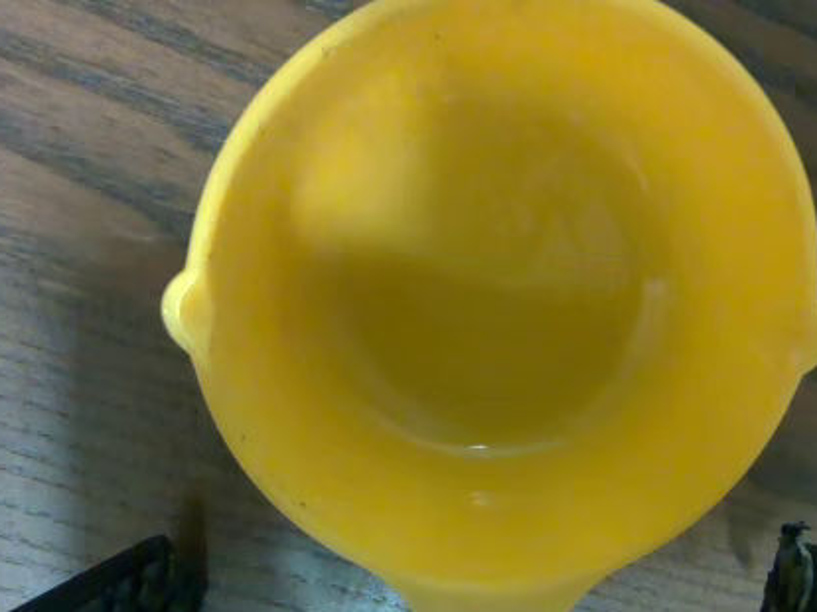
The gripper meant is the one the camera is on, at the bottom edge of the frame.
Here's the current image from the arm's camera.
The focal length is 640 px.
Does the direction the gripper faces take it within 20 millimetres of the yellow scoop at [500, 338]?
no

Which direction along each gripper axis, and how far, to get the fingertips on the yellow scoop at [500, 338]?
3 millimetres right / 33 millimetres up / 15 millimetres forward

